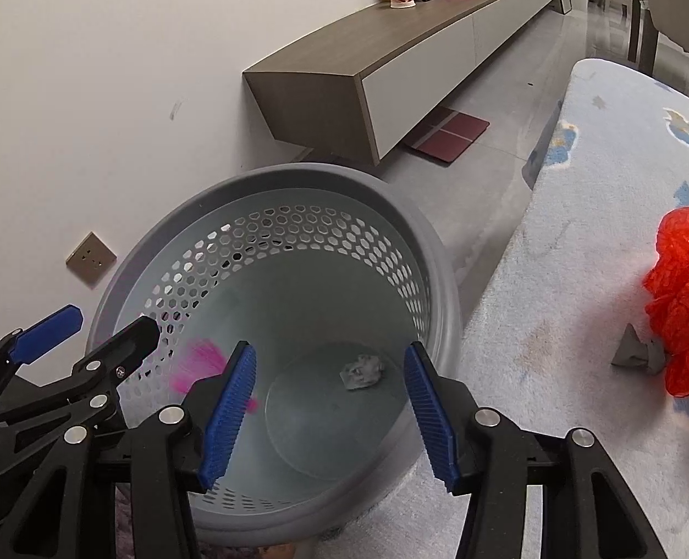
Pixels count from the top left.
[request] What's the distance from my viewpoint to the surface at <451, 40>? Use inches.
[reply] Roughly 25.3 in.
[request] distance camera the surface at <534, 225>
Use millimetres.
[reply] Maybe 195 mm.
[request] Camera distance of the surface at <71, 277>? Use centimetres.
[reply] Close to 53.0 cm.
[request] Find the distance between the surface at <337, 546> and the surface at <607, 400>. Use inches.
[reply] It comes to 6.1 in.
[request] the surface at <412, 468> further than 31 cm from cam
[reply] no
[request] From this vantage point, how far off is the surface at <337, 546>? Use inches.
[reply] About 4.9 in.
